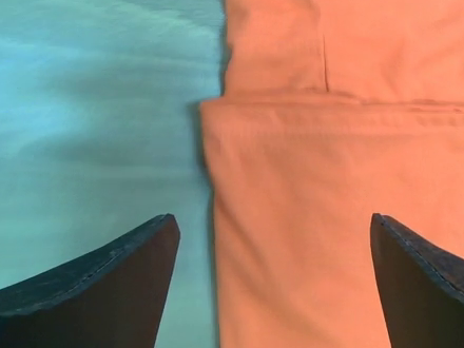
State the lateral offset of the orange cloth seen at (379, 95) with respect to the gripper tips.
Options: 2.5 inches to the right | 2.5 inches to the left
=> 2.5 inches to the right
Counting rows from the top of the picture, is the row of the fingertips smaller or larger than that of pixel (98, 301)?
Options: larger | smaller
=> smaller
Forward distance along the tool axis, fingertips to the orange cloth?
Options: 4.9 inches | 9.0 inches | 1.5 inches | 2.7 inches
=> 4.9 inches
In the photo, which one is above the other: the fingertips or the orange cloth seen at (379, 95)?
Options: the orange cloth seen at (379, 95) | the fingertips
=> the orange cloth seen at (379, 95)
